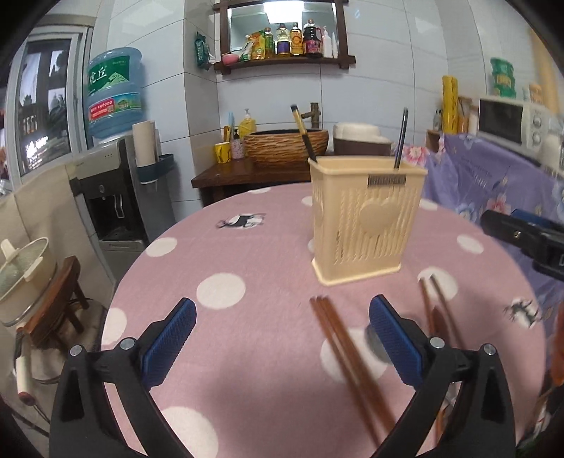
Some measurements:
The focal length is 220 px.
Between the surface at (x=341, y=296) and the surface at (x=170, y=222), which is nearer the lens? the surface at (x=341, y=296)
Depth reading at the surface at (x=324, y=337)? 8.5 in
Looking at this photo, what's the depth of the surface at (x=330, y=172)? 8.0 in
Depth of the surface at (x=145, y=276) from the viewer? 12.3 in
